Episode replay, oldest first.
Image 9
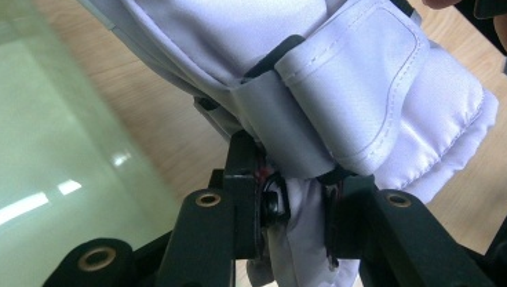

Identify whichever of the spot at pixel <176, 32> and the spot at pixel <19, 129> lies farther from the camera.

spot at pixel <19, 129>

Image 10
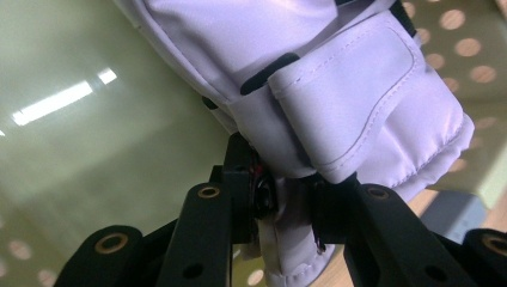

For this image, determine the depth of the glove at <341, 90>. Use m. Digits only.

0.072

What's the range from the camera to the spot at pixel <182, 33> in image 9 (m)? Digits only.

0.078

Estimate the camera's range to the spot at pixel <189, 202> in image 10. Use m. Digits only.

0.067

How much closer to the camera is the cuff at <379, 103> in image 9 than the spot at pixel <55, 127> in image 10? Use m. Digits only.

0.046

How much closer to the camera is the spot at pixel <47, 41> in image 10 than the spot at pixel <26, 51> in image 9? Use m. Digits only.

0.121

